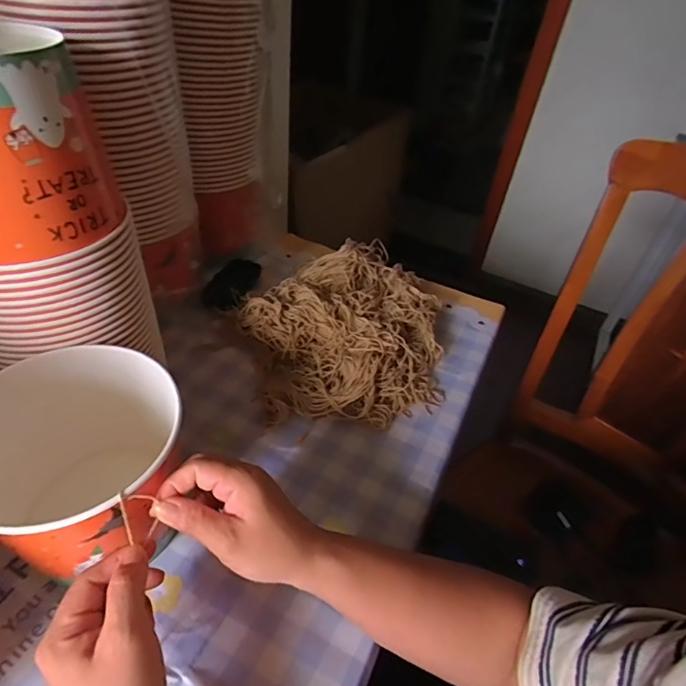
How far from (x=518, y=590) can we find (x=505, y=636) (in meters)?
0.04

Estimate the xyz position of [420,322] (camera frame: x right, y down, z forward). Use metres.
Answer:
(0.103, -0.028, 0.631)

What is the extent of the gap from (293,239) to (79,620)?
2.211 feet

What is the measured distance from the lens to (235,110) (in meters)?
0.62

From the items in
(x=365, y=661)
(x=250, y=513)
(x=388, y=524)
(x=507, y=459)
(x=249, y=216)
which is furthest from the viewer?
(x=507, y=459)

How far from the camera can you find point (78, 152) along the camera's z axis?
355 millimetres

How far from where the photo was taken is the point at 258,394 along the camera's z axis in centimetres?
55.1

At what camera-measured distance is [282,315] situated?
57.4 centimetres

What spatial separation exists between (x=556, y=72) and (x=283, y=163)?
87.2cm

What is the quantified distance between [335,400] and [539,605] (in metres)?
0.27

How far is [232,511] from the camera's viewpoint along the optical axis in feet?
1.09

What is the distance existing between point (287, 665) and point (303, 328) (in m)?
0.34

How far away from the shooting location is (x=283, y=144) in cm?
107.5

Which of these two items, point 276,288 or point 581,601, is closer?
point 581,601

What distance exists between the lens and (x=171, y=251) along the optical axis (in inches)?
22.99

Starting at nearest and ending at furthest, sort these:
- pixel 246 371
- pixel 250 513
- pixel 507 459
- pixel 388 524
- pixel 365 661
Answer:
1. pixel 250 513
2. pixel 365 661
3. pixel 388 524
4. pixel 246 371
5. pixel 507 459

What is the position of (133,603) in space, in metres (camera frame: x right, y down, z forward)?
(-0.124, 0.154, 0.281)

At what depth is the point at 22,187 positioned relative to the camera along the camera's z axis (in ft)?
1.09

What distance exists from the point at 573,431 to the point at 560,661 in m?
0.66

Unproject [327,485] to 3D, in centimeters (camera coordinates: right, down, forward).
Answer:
(-1.6, 14.3, 47.5)

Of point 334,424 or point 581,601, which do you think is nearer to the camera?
point 581,601

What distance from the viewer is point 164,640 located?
0.37m

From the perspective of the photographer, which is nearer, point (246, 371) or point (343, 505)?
point (343, 505)
